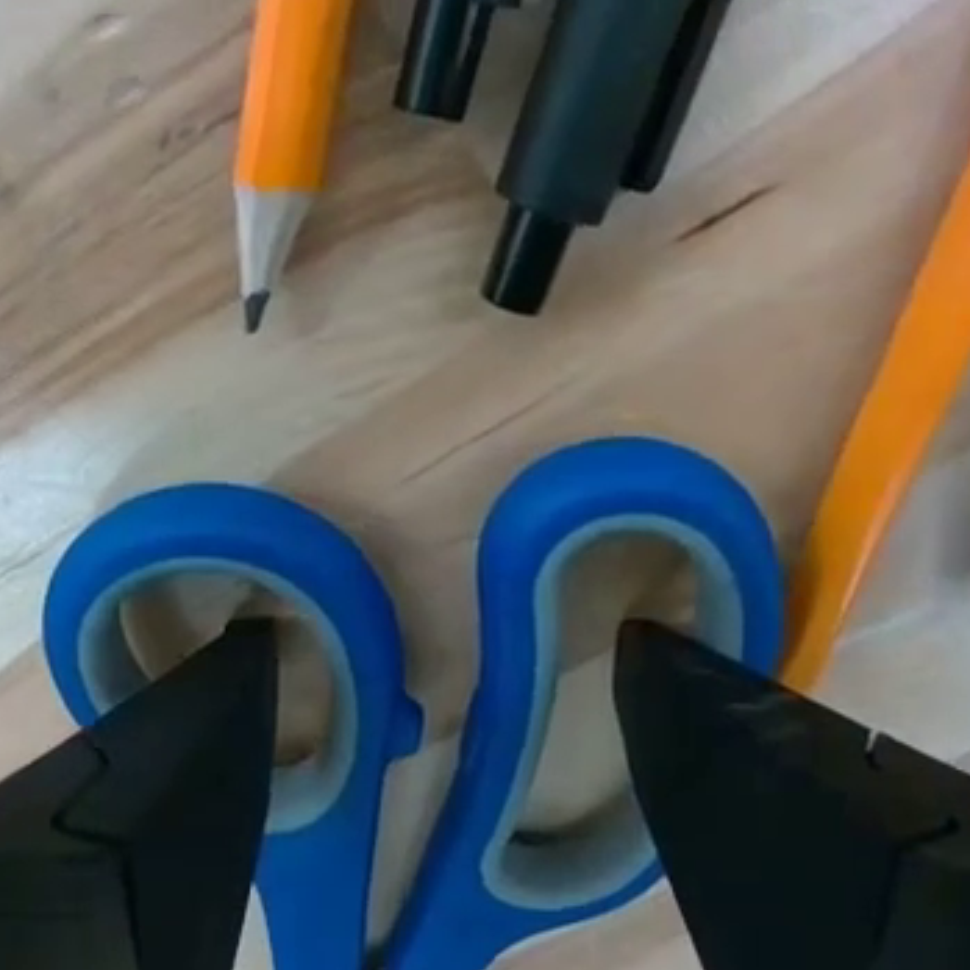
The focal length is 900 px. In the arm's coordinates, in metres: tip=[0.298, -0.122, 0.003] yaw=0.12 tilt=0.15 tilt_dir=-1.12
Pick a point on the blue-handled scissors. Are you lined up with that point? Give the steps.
Blue-handled scissors: pixel (507, 890)
Going straight down, the gripper lands at: (452, 657)
Gap right in the image ≈ 0.006 m
Gap up in the image ≈ -0.030 m
Image right, in the arm's axes = (cos(yaw), sin(yaw)) = (cos(0.12), sin(0.12)) = (0.993, 0.120)
Image up, in the arm's axes = (-sin(yaw), cos(yaw)) = (-0.120, 0.993)
Move = gap right · image right + gap up · image up = 0.006 · (0.993, 0.120) + (-0.030) · (-0.120, 0.993) = (0.010, -0.029) m
Goal = tip + move = (0.298, -0.122) + (0.010, -0.029) = (0.308, -0.151) m
Distance to move = √(0.010² + (-0.029)²) = 0.031 m
Lined up (within 0.02 m)? 0.031 ≥ 0.02, so no
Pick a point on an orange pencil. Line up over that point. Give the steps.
Orange pencil: pixel (901, 432)
Going straight down, the gripper lands at: (452, 657)
Gap right in the image ≈ 0.042 m
Gap up in the image ≈ 0.033 m
Image right, in the arm's axes = (cos(yaw), sin(yaw)) = (cos(0.12), sin(0.12)) = (0.993, 0.120)
Image up, in the arm's axes = (-sin(yaw), cos(yaw)) = (-0.120, 0.993)
Move = gap right · image right + gap up · image up = 0.042 · (0.993, 0.120) + 0.033 · (-0.120, 0.993) = (0.038, 0.038) m
Goal = tip + move = (0.298, -0.122) + (0.038, 0.038) = (0.336, -0.084) m
Distance to move = √(0.038² + 0.038²) = 0.054 m
Already lined up (within 0.02 m)? 0.054 ≥ 0.02, so no
